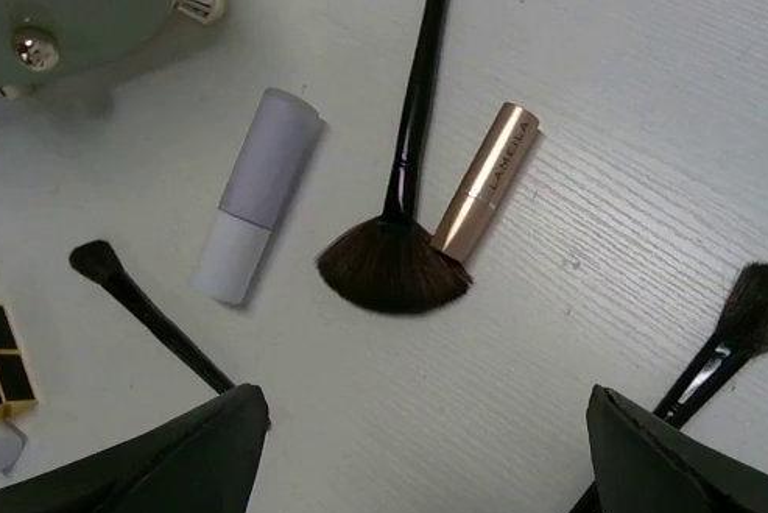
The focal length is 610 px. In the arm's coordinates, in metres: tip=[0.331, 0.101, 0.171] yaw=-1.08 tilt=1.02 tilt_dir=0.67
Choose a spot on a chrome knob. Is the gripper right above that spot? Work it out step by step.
Chrome knob: at (35, 45)
Going straight down, the gripper lands at: (531, 399)
Error right in the image ≈ -0.259 m
Error up in the image ≈ 0.188 m
Image right, in the arm's axes = (cos(yaw), sin(yaw)) = (cos(-1.08), sin(-1.08)) = (0.471, -0.882)
Image up, in the arm's axes = (-sin(yaw), cos(yaw)) = (0.882, 0.471)
Move = error right · image right + error up · image up = -0.259 · (0.471, -0.882) + 0.188 · (0.882, 0.471) = (0.044, 0.317) m
Goal = tip + move = (0.331, 0.101) + (0.044, 0.317) = (0.375, 0.418) m
Distance to move = √(0.044² + 0.317²) = 0.320 m
Lined up (within 0.02 m)? 0.320 ≥ 0.02, so no
